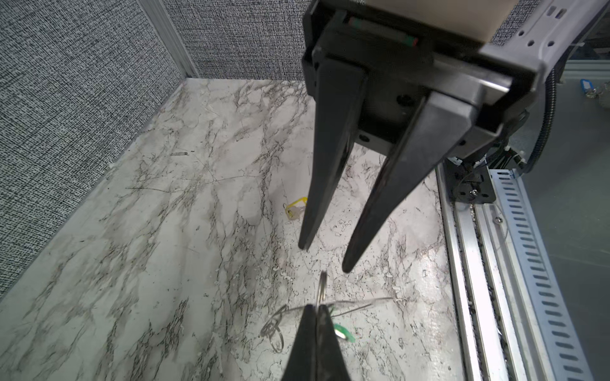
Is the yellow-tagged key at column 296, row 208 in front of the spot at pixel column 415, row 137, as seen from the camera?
no
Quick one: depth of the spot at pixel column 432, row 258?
32.4 cm
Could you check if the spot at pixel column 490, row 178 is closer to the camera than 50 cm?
yes
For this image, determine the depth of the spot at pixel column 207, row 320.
30.8 cm
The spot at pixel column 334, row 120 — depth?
9.1 cm
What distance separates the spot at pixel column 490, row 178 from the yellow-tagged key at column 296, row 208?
35.0 cm
